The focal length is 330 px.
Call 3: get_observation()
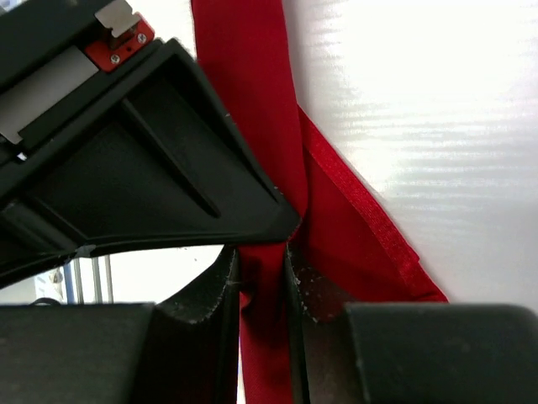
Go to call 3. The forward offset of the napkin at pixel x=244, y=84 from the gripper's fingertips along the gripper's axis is 0.041 meters.
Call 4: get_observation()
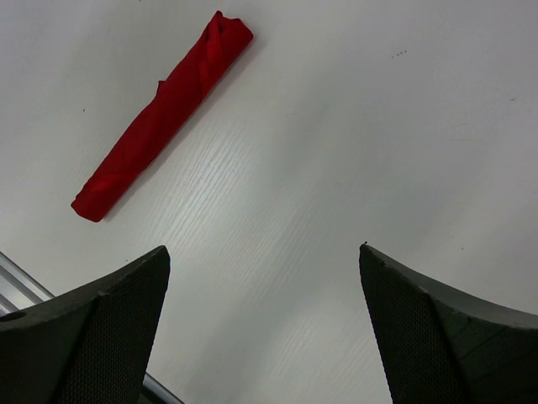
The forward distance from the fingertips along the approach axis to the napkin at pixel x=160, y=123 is 0.196 meters.
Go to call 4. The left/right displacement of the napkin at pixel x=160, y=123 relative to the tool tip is 0.105 meters left.
